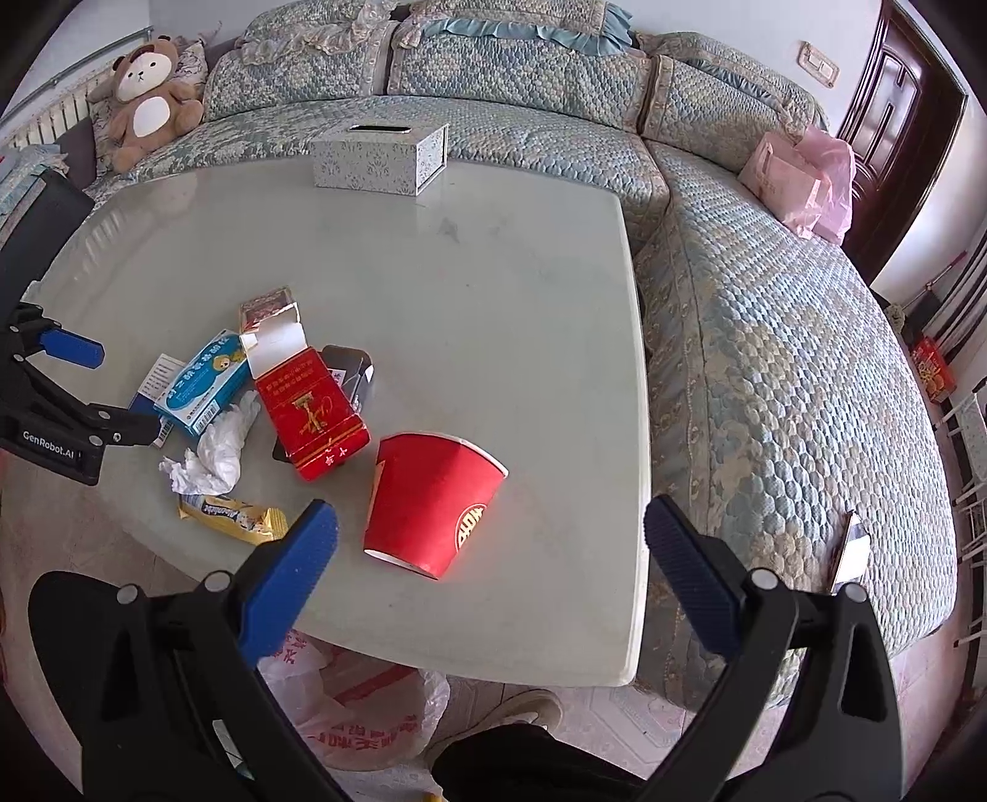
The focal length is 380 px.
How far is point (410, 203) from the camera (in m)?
0.474
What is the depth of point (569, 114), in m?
1.021
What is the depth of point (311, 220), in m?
0.442
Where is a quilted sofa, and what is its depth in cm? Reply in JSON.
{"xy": [770, 345], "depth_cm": 48.8}
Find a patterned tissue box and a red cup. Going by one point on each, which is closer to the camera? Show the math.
Patterned tissue box: at (379, 157), depth ≈ 44.0 cm
Red cup: at (431, 500), depth ≈ 21.6 cm
Depths: 21.6 < 44.0
Closer: red cup
